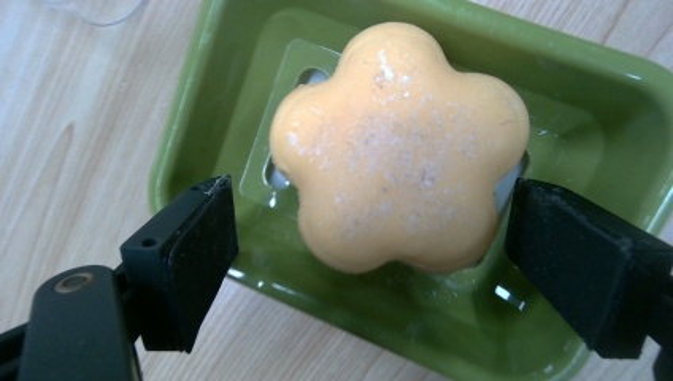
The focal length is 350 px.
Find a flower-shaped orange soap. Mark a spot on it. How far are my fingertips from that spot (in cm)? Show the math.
Where the fingertips would meet: at (366, 213), depth: about 11.4 cm
Flower-shaped orange soap: at (400, 137), depth: about 7.5 cm
Ahead = object depth - fingertip depth = 7.5 - 11.4 = -3.9 cm
Right of the fingertips: about 0.4 cm
Down from the fingertips: about -1.9 cm
Distance = sqrt(ahead^2 + right^2 + down^2) = sqrt((-3.9)^2 + 0.4^2 + (-1.9)^2) = 4.4 cm
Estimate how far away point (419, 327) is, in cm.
10.3
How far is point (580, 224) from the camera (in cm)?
6.8
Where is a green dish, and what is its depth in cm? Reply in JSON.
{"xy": [597, 94], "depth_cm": 8.9}
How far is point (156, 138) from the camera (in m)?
0.139
